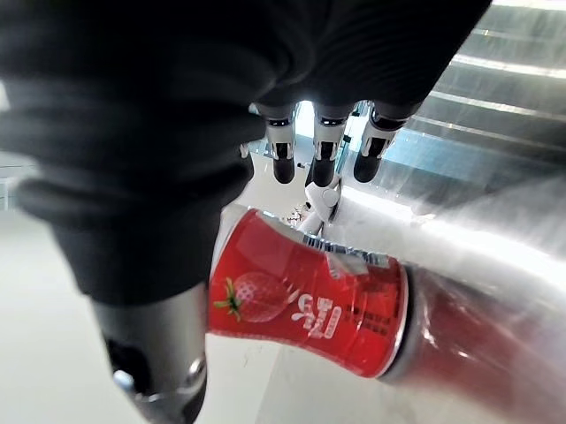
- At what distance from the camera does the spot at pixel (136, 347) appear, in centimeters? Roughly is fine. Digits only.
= 7
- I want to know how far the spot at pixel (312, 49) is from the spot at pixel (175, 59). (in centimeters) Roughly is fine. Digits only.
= 3
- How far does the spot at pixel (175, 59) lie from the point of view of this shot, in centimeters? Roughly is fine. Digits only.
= 4
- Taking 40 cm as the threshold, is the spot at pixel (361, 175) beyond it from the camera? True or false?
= False
